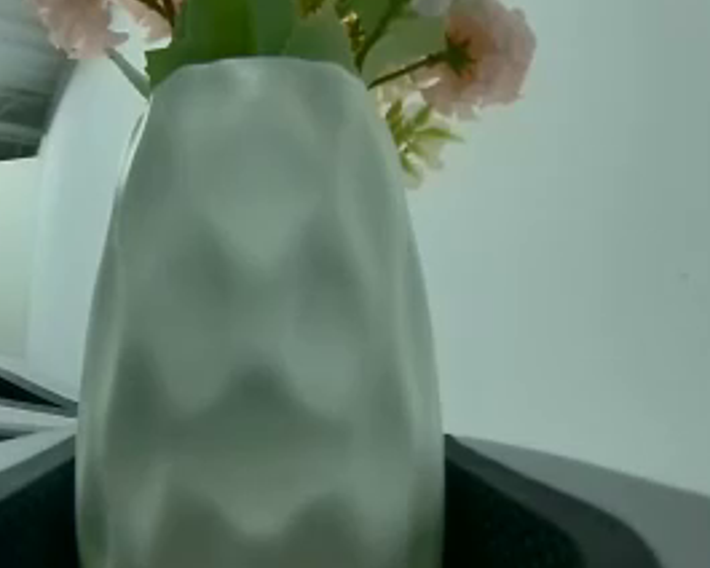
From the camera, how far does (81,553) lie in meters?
0.07

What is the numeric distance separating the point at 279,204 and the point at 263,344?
24 mm

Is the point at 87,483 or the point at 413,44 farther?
the point at 413,44

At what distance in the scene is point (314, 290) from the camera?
70 mm

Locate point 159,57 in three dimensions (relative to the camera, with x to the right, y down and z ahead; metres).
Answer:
(-0.043, -0.052, 0.077)

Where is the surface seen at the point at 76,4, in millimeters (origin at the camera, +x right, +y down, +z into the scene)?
(-74, -76, 79)

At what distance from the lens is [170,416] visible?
0.208 feet

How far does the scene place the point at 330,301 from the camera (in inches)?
2.78

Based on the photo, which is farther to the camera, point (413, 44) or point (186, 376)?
point (413, 44)

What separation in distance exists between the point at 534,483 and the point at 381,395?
41mm

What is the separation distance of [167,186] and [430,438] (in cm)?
7.2

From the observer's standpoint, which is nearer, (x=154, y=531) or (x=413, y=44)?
(x=154, y=531)

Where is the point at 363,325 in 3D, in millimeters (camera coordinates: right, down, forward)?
(2, 7, 73)

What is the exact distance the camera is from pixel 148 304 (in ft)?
0.21

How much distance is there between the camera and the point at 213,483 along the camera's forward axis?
64mm

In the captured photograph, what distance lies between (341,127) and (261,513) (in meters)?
0.07

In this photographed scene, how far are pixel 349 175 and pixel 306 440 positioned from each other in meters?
0.05

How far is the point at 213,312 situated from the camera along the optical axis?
65mm

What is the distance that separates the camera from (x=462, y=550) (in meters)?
0.09

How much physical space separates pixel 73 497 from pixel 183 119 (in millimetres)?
88

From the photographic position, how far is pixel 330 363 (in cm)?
7.1
